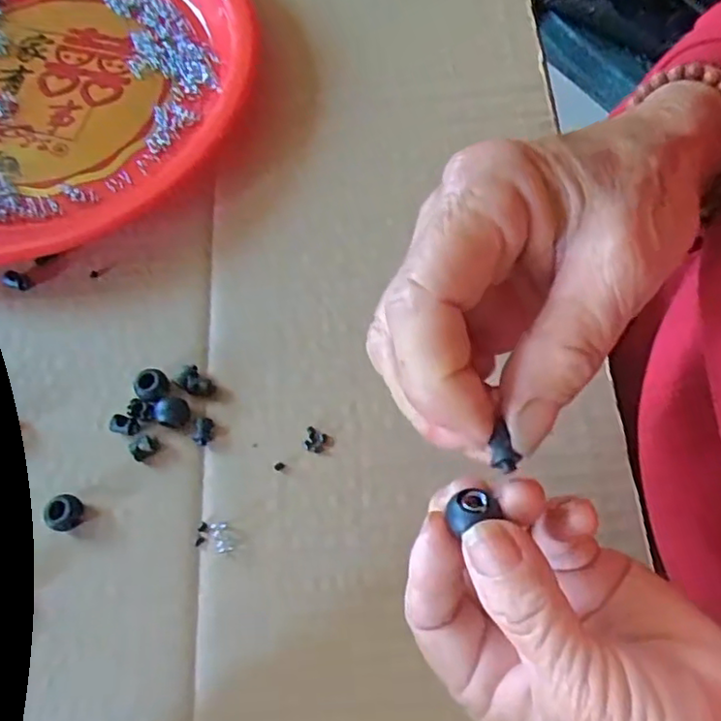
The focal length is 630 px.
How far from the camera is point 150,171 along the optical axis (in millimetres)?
348

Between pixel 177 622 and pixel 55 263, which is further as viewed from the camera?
pixel 55 263

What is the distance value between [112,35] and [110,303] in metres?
0.18

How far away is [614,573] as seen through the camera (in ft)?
0.70

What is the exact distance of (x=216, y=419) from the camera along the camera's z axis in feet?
0.98

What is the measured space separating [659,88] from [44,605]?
315 mm

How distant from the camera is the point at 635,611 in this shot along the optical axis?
0.679 ft

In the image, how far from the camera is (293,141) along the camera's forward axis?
0.35 metres

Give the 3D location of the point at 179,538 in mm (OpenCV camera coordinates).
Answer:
(-80, 79, 280)

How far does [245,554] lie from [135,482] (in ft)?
0.21

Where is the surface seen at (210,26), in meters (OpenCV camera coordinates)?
(-0.088, -0.197, 0.372)

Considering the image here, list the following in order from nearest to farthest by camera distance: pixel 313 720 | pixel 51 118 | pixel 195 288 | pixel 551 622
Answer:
pixel 551 622 < pixel 313 720 < pixel 195 288 < pixel 51 118

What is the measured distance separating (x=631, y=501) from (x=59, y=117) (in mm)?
365

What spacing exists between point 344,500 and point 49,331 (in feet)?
0.56

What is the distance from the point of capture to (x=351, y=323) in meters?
0.31

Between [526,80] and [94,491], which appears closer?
[94,491]

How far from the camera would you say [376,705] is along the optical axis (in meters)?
0.25

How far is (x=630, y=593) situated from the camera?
0.21 meters

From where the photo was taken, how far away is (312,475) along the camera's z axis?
0.29 metres

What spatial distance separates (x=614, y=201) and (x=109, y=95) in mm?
315

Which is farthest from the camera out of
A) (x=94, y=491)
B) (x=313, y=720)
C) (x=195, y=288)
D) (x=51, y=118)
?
(x=51, y=118)

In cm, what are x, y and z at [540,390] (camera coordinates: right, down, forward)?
(4.6, 0.8, 16.2)

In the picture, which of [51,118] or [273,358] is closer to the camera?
[273,358]
